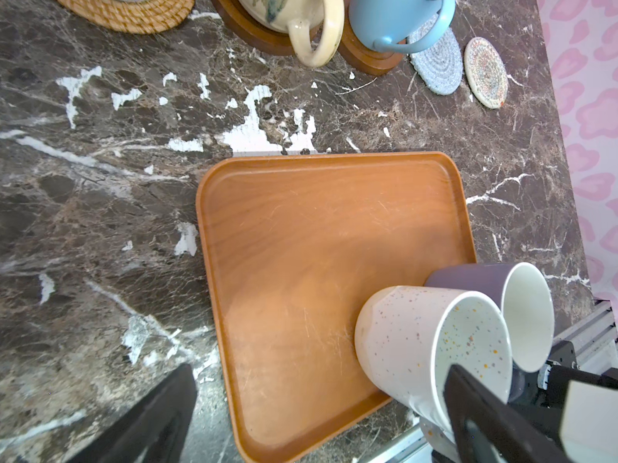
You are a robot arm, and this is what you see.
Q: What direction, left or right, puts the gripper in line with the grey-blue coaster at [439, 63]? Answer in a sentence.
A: To bring the tool in line with the grey-blue coaster at [439, 63], nudge it right.
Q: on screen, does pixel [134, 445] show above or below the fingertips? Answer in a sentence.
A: Pixel [134, 445] appears below the fingertips in the frame.
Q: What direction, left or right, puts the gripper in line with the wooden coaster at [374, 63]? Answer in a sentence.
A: To bring the tool in line with the wooden coaster at [374, 63], nudge it right.
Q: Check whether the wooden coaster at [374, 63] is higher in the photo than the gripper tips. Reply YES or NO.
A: YES.
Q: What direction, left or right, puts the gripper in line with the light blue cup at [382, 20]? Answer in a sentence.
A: To bring the tool in line with the light blue cup at [382, 20], nudge it right.
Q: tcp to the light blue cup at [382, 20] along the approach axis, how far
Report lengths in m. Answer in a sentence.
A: The forward distance from the fingertips along the tool axis to the light blue cup at [382, 20] is 0.25 m.
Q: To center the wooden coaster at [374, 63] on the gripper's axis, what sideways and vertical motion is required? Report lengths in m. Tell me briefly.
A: The gripper should go 0.07 m right and 0.11 m up.
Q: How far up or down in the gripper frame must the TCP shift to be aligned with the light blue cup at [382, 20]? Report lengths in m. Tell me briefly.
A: The gripper should go 0.15 m up.
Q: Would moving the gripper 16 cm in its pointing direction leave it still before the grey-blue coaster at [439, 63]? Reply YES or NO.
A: YES
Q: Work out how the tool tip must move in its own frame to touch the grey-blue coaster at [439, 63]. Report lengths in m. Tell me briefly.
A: It's 0.17 m right, 0.12 m up and 0.34 m forward.
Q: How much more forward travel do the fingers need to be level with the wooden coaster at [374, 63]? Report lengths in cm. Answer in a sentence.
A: The fingertips would come level with the wooden coaster at [374, 63] after a forward move of 27 cm.
